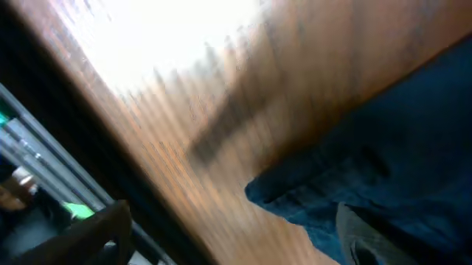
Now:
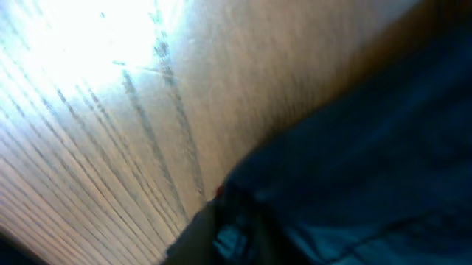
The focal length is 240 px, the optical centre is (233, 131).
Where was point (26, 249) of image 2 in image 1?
[135, 160]
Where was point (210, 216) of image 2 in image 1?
on the gripper
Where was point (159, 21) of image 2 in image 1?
out of view
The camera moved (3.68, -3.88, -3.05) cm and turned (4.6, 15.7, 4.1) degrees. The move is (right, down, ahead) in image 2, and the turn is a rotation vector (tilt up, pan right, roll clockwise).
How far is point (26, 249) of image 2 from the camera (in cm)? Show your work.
Match in image 1: (135, 160)
Lens distortion: small
Without the rotation = (135, 160) rotated by (-4.6, -15.7, -4.1) degrees = (47, 198)
Disparity in y = 198 - 249 = -51 px
Pixels from centre = 198 - 131 = 67 px
Depth = (focal length * move down - pixels from centre * move ahead) / disparity = (240 * (-3.88) - 67 * (-3.05)) / (-51) = (-931.2 - (-204.35)) / (-51) = -726.85 / (-51) = 14.3 cm
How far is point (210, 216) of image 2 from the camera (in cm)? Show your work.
Match in image 1: it moves with the camera, so can't triangulate
Depth by eye ≈ 7.9 cm
